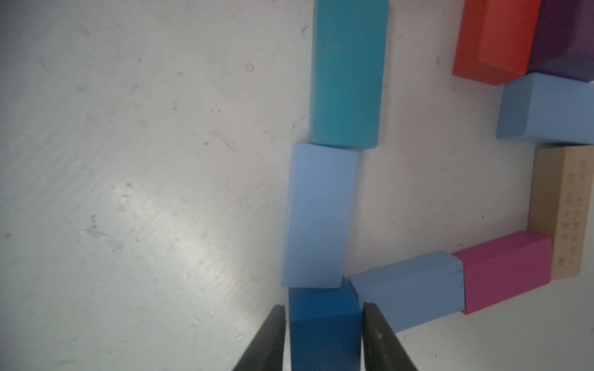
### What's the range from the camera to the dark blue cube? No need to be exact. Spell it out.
Eight centimetres.

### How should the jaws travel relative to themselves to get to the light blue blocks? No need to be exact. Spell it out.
Right zero centimetres / up four centimetres / forward one centimetre.

